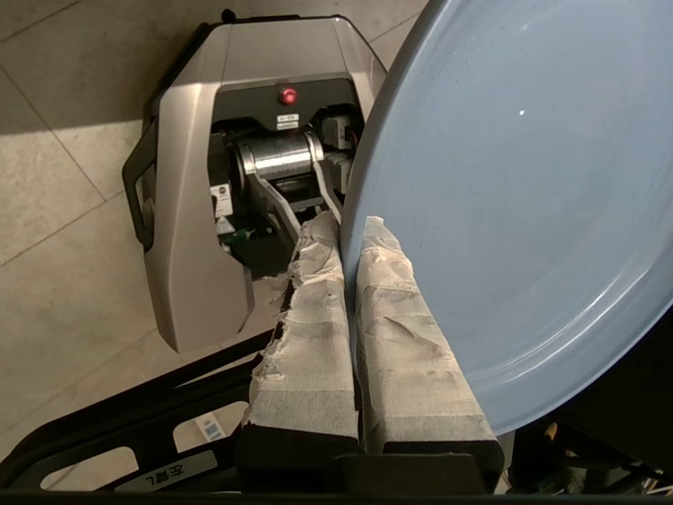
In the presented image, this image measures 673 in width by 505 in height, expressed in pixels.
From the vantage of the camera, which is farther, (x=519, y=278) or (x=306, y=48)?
(x=306, y=48)

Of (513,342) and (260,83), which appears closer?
(513,342)

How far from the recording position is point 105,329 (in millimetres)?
1022

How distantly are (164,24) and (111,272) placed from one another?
1.723 ft

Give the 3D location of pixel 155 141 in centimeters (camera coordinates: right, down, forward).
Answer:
(-29.6, -18.1, 72.4)

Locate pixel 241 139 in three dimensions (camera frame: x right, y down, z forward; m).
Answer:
(-0.179, -0.212, 0.844)

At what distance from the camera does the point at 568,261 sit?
7.09 inches

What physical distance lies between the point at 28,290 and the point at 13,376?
0.713 ft

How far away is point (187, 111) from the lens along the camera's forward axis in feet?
2.325

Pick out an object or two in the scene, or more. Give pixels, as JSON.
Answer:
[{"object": "blue dish", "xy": [545, 196]}]

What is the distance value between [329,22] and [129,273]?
0.669 meters

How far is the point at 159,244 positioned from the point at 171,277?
6.3cm

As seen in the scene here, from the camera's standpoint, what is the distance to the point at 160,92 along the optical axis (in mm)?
697

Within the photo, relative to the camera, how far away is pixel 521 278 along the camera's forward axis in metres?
0.170

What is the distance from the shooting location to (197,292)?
2.732 feet

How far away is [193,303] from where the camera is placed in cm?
83.6

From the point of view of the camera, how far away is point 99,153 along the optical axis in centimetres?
87.8

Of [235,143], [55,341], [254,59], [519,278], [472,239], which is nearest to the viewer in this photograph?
[472,239]
